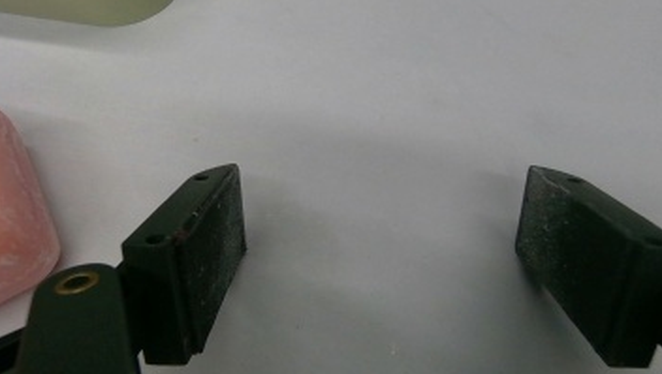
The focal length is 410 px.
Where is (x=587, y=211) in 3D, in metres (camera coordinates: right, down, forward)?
(0.045, 0.004, 0.069)

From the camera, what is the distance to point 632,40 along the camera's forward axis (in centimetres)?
13.6

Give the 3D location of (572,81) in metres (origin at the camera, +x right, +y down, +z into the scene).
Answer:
(0.078, -0.034, 0.128)

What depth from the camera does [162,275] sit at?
62mm

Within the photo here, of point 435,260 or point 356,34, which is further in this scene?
point 356,34

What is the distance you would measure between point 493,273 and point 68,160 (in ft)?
0.394

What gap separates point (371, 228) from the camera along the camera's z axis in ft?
0.351

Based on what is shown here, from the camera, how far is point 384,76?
13.0 cm

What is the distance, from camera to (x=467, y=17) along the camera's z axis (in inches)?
5.57

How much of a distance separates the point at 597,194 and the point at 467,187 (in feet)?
0.130

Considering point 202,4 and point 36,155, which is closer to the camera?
point 36,155

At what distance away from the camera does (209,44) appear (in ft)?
0.453

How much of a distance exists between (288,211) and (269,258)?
0.013 m

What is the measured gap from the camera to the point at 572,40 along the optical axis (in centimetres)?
13.6

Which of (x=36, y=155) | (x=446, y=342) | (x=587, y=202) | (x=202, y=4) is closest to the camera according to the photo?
(x=587, y=202)

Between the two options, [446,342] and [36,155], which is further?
[36,155]

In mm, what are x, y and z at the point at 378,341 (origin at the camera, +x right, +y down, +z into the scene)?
(11, 36, 95)

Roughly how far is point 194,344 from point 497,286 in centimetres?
7.0

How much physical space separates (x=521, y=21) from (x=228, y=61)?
0.338ft

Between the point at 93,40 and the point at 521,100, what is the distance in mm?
143

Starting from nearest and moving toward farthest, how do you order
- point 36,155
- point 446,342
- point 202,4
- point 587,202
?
point 587,202, point 446,342, point 36,155, point 202,4

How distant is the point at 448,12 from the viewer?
14.3 cm

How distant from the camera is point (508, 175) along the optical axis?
113 millimetres
